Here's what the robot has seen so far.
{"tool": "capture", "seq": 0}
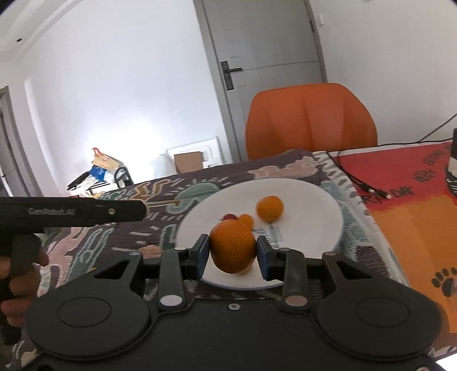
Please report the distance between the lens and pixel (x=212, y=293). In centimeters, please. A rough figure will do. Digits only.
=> 21
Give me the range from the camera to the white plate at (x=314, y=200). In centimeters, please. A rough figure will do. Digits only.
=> 28
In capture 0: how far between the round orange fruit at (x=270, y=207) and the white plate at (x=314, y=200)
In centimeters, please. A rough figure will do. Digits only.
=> 6
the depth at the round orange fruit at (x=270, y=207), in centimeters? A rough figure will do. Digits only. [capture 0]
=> 29
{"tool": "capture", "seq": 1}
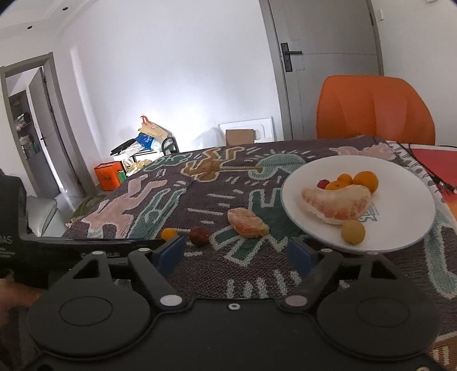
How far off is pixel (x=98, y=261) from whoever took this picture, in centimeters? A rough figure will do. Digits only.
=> 7
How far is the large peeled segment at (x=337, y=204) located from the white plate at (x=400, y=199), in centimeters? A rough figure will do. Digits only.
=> 11
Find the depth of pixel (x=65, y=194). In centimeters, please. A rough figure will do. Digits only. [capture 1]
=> 274
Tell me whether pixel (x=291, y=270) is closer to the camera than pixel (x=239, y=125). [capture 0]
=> yes
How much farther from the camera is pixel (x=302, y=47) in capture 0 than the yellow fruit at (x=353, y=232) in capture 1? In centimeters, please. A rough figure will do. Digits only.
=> 114
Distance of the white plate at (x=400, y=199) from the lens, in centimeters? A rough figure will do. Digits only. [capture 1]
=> 23
